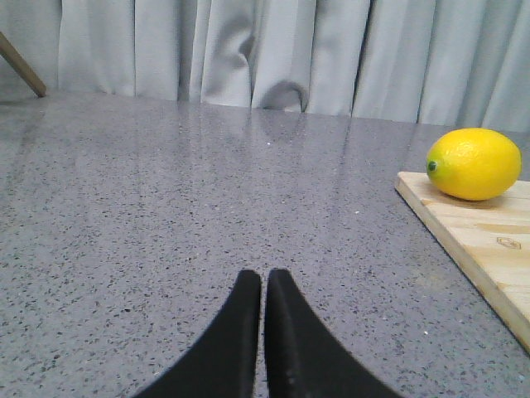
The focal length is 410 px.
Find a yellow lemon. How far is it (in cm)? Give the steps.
Location: (474, 164)
Edges: (474, 128), (474, 201)
Span in pixels = 201 - 128 = 73 px
Physical span ~ 6.5 cm
Distance = focal length * physical span / span in pixels = 410 * 6.5 / 73 = 36.5 cm
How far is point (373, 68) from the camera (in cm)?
70.3
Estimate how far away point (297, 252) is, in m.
0.299
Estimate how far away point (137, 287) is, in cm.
24.6
